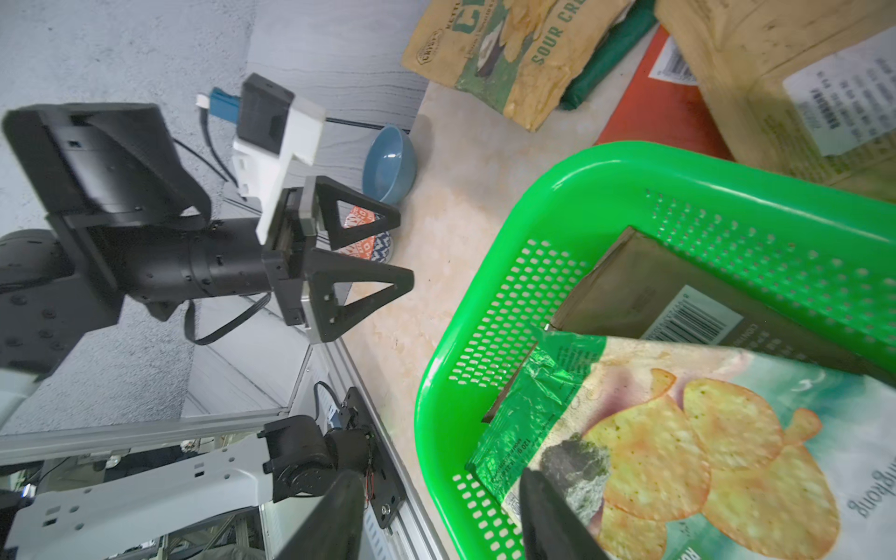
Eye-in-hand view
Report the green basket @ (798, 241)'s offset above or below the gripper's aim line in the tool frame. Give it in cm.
Moving 4.8cm up aligns it.
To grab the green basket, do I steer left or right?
Easy: right.
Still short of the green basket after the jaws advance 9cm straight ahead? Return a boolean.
false
